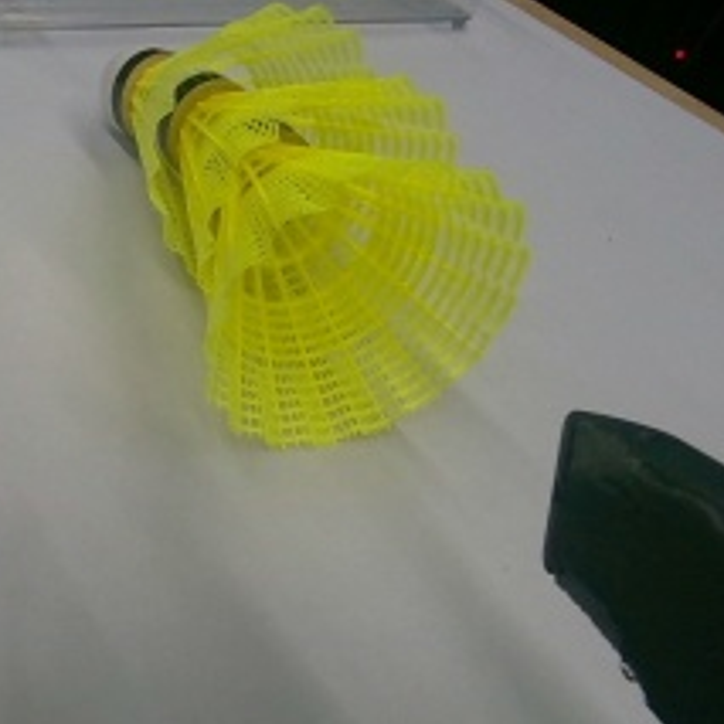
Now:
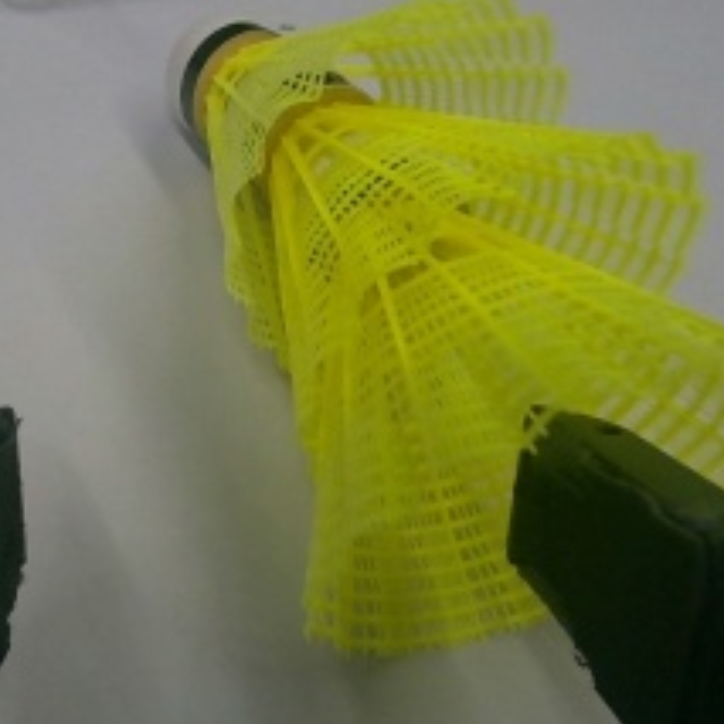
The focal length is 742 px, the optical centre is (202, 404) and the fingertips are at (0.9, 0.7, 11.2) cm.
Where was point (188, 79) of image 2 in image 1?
[116, 90]
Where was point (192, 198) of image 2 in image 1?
[124, 183]
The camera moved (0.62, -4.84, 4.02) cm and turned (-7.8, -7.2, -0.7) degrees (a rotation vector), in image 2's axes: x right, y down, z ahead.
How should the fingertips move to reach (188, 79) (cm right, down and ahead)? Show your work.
Same point in image 1: (116, 90)
Lens distortion: small
Without the rotation = (116, 90) rotated by (7.8, 7.2, 0.7) degrees = (212, -35)
Parallax in y = -35 - 79 = -114 px
Pixels from centre = -35 - 404 = -439 px
Depth = (focal length * move down - pixels from centre * move ahead) / parallax = (742 * (-4.84) - (-439) * 4.02) / (-114) = (-3591.28 - (-1764.78)) / (-114) = -1826.5 / (-114) = 16.0 cm
Right of the camera = (x - centre x) * depth / focal length = (188 - 202) * 16.0 / 742 = -0.3 cm
Down from the camera = (y - centre y) * depth / focal length = (79 - 404) * 16.0 / 742 = -7.0 cm
Offset = (right, down, depth) - fingertips = (-0.3, -7.0, 16.0) - (0.9, 0.7, 11.2) = (-1.2, -7.7, 4.8) cm
Would closing now pinch that exact spot? no
